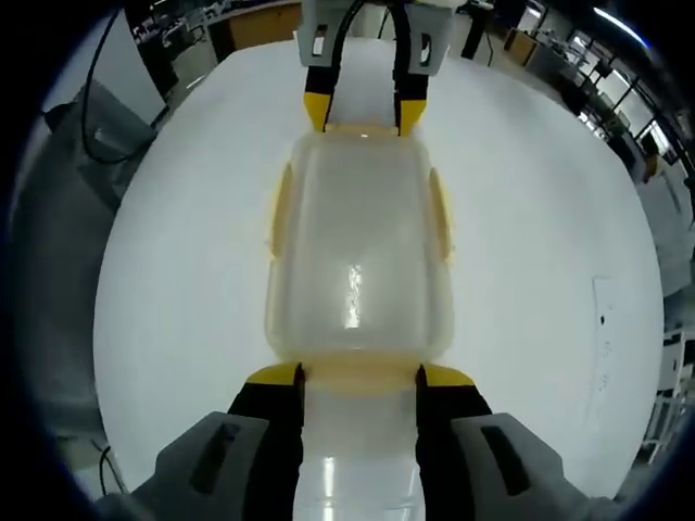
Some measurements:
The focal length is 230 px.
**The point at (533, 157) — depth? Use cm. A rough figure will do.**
approx. 20 centimeters

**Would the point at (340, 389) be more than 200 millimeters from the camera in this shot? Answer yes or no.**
no

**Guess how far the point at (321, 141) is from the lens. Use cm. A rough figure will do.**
approx. 17 centimeters

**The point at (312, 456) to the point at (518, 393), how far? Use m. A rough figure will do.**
approx. 0.16 meters

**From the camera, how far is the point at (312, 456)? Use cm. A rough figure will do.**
approx. 11 centimeters

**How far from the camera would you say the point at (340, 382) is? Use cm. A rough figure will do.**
approx. 11 centimeters

